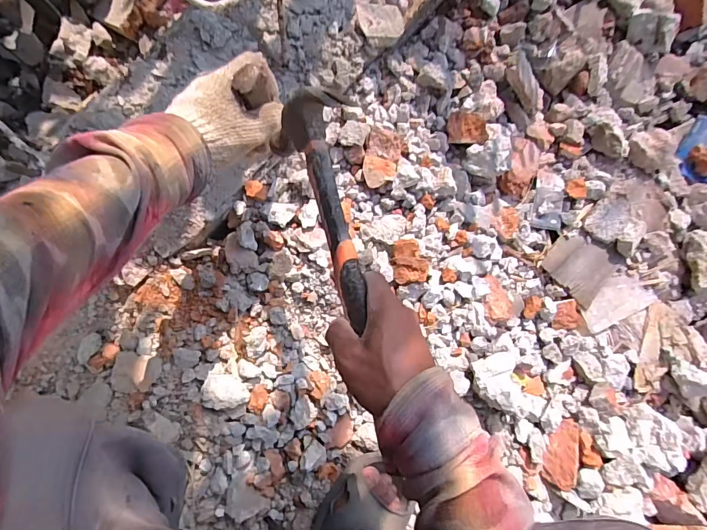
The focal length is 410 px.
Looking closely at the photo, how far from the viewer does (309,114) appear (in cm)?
33.2

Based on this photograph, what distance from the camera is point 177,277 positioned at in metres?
0.520

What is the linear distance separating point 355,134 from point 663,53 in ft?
1.825

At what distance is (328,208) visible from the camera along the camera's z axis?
13.26 inches

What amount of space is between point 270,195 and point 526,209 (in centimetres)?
40.3

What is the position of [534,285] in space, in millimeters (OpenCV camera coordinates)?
(278, 31, 630)

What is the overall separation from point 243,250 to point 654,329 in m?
0.628

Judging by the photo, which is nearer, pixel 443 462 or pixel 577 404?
pixel 443 462

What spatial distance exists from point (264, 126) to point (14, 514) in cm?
32.0

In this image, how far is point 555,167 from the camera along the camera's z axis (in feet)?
2.212

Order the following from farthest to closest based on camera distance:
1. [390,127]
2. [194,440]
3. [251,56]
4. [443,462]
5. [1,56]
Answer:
[1,56] > [390,127] > [194,440] > [251,56] > [443,462]

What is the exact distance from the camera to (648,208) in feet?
2.172

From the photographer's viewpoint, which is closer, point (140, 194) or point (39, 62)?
point (140, 194)

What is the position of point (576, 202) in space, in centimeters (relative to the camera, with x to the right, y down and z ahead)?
(36.6, -10.2, 67.0)

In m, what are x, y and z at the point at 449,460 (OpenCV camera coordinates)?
(0.061, 0.123, 0.259)

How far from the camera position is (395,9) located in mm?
524

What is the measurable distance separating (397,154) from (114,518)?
1.603 feet

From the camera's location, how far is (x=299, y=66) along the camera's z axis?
1.704 feet

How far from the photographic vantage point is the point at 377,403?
285mm

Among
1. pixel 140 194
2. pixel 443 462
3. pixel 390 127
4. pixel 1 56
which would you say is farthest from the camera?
pixel 1 56

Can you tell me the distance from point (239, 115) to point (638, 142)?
24.40 inches

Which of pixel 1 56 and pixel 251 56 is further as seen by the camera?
pixel 1 56

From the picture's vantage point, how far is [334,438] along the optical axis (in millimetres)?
539
